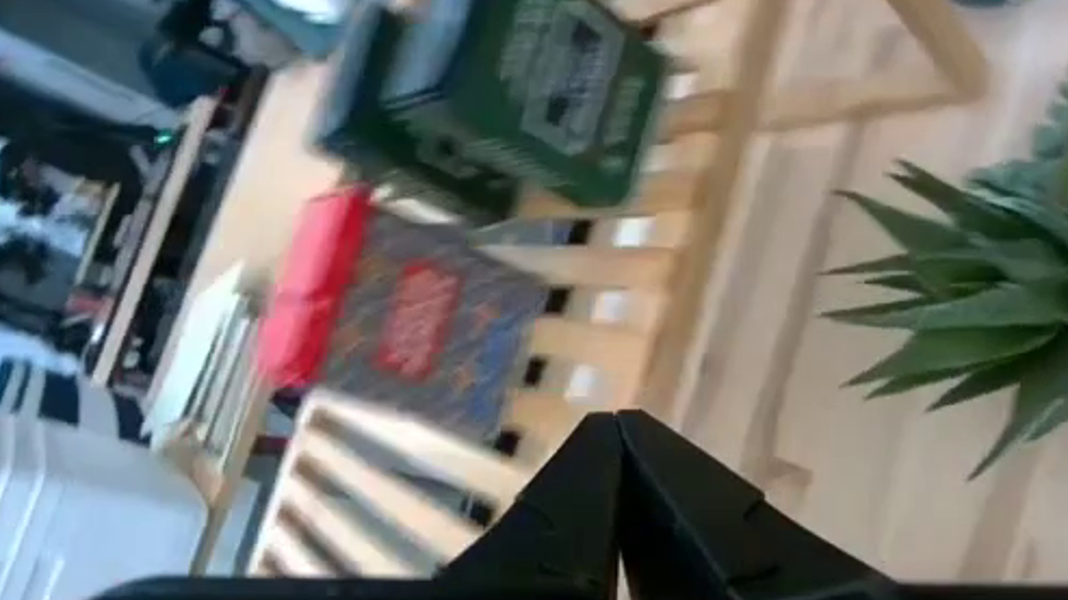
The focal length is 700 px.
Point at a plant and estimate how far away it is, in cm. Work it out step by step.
Location: (995, 269)
Edges: (894, 393), (1039, 202)
Size in the image = √((1039 - 894)² + (393 - 202)²) = 240 px
True size ≈ 7.4 cm
Distance = focal length × true size / size in the image = 700 × 7.4 / 240 = 21.6 cm
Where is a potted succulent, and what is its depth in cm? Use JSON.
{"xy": [1058, 280], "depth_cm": 20.3}
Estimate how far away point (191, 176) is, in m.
2.982
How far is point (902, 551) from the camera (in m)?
0.304
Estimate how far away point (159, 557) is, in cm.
98.8
